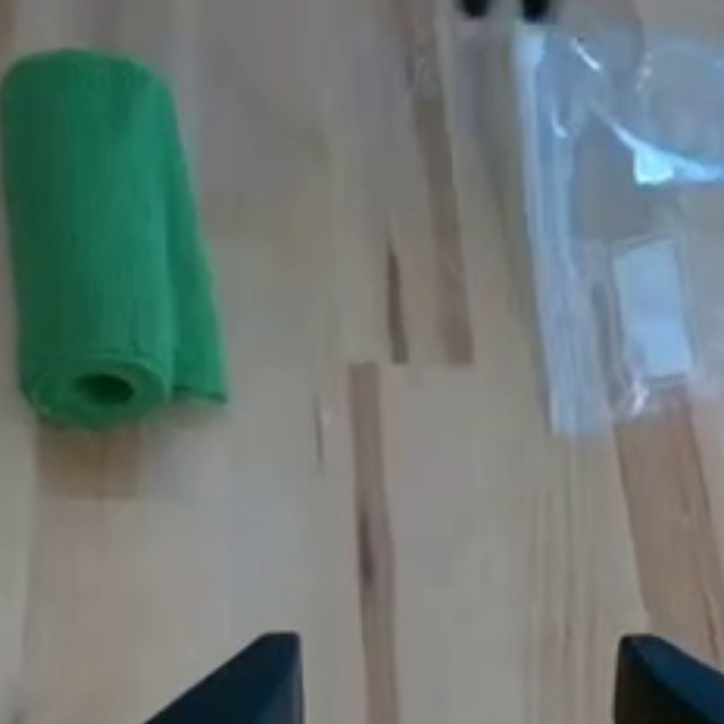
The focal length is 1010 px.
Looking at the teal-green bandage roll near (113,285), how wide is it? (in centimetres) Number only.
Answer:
5.2
